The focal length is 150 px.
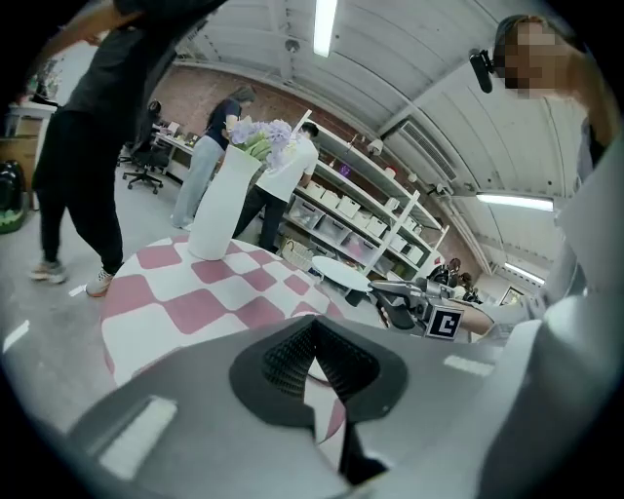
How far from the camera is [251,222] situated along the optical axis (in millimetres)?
1572

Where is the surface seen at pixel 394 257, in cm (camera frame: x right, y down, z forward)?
(153.8, 22.1, 260.7)

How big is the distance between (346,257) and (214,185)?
6.740 ft

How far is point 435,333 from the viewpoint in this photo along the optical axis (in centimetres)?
17.0

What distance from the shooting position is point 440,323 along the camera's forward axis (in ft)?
0.56

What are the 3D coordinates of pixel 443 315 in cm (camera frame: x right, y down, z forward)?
(19.8, 10.6, 17.0)

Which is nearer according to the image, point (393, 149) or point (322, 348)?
point (322, 348)

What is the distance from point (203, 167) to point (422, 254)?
332.2cm

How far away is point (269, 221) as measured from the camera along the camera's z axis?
150.4 centimetres

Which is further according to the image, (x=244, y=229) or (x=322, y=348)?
(x=244, y=229)

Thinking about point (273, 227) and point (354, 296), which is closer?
point (273, 227)

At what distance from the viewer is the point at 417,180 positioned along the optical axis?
7.972 ft

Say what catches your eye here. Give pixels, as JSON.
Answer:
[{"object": "raised plate", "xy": [341, 272]}]

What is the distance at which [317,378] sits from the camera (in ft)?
0.59

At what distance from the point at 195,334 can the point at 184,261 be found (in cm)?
15.5

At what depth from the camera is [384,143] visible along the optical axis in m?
2.16

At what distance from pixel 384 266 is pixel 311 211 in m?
1.45

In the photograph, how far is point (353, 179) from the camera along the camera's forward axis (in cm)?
235.5
